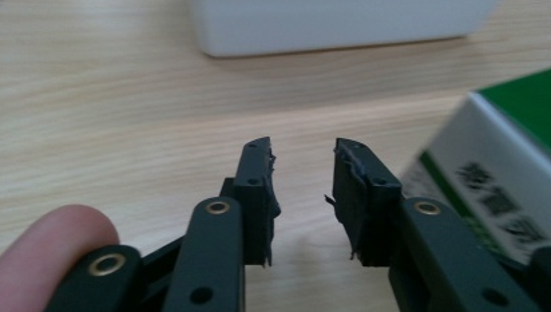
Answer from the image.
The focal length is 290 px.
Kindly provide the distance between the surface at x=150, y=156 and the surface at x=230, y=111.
Roughly 0.051 metres.
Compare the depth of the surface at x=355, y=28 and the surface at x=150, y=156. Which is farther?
The surface at x=355, y=28.
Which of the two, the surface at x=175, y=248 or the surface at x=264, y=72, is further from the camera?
The surface at x=264, y=72.
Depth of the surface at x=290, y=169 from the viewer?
Roughly 0.152 metres.
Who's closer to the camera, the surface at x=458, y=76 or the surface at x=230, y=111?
The surface at x=230, y=111.
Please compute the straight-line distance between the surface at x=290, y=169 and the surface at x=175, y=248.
Roughly 0.090 metres.
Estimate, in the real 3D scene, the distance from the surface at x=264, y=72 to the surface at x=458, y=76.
Roughly 0.137 metres.
